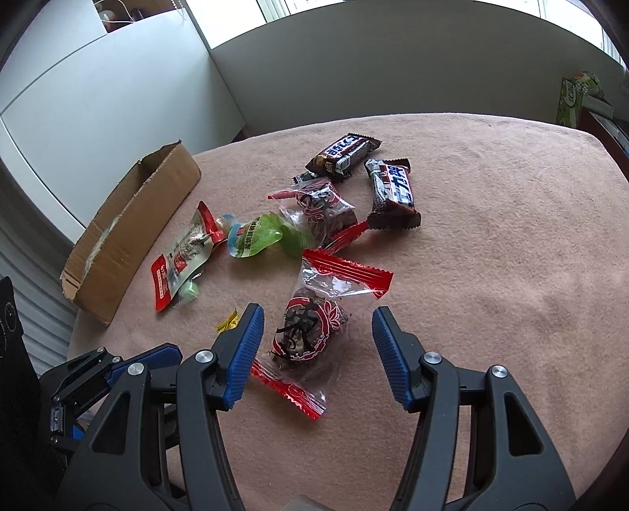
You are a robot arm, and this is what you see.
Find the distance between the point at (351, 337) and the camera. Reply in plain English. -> The depth is 0.13 meters.
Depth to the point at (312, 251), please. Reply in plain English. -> About 0.14 meters.
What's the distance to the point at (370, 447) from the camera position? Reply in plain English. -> Maybe 0.09 meters.
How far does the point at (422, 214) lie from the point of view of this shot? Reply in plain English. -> The camera is 0.16 meters from the point at (422, 214).
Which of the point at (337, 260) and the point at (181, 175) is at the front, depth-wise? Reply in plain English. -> The point at (337, 260) is closer to the camera.
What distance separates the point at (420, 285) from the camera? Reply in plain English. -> It's roughly 0.13 meters from the lens.
